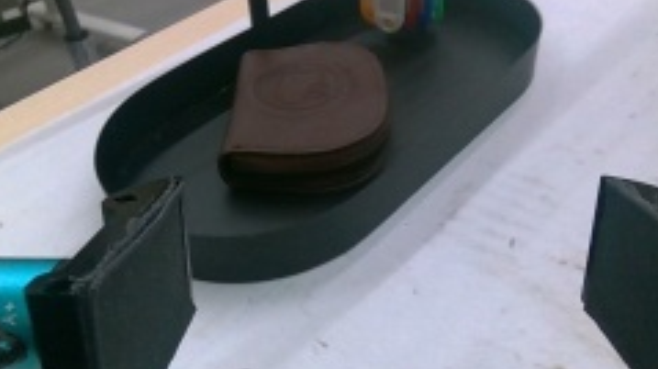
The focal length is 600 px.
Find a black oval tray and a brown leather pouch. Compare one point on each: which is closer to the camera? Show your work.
Black oval tray: at (458, 70), depth ~ 38.3 cm
Brown leather pouch: at (304, 141), depth ~ 29.3 cm
Compare the depths: 29.3 < 38.3
Closer to the camera: brown leather pouch
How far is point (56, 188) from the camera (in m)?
0.325
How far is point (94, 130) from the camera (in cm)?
36.2
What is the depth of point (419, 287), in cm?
25.8
